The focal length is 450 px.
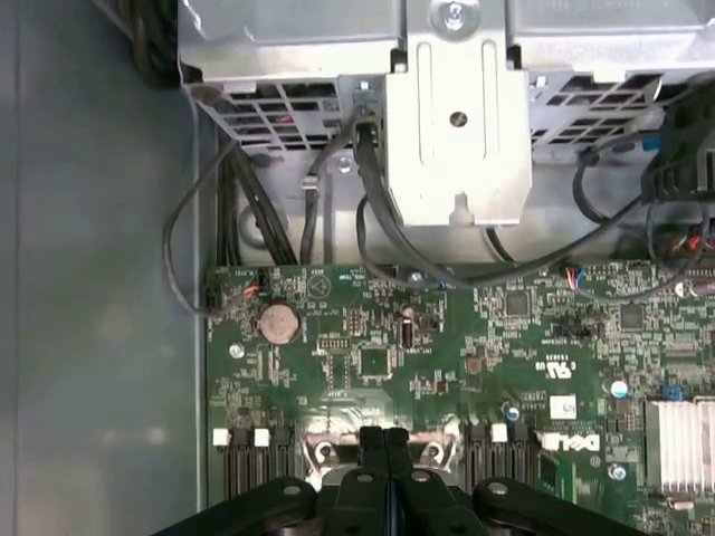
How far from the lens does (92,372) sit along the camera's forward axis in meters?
0.139

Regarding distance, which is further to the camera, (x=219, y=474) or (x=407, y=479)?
(x=219, y=474)

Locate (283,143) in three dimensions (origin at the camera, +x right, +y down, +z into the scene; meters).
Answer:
(-0.037, -0.067, 0.228)

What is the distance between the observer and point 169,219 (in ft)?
0.646

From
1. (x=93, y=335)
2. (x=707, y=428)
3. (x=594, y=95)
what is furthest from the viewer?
(x=707, y=428)

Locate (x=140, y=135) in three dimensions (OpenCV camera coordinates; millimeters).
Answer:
(-84, -54, 173)

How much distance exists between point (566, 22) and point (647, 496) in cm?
22.5

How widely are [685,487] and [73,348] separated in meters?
0.272

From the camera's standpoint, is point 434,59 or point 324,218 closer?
point 434,59

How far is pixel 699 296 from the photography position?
0.732 ft

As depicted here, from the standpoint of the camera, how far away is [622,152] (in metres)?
0.242

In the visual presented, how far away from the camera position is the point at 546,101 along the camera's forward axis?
17.7cm

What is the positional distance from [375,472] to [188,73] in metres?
0.146

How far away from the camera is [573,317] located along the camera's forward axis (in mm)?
226

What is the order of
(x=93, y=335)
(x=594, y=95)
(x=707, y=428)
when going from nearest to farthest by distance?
(x=93, y=335) < (x=594, y=95) < (x=707, y=428)

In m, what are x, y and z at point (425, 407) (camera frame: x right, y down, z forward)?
(0.036, 0.069, 0.228)

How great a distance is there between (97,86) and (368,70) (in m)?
0.090

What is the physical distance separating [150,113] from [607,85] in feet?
0.591

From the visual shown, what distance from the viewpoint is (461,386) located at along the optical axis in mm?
227

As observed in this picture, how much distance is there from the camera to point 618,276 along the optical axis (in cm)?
22.6

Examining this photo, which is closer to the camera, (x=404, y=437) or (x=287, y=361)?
(x=404, y=437)

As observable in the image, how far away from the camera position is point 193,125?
0.227m

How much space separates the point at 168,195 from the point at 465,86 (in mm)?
133
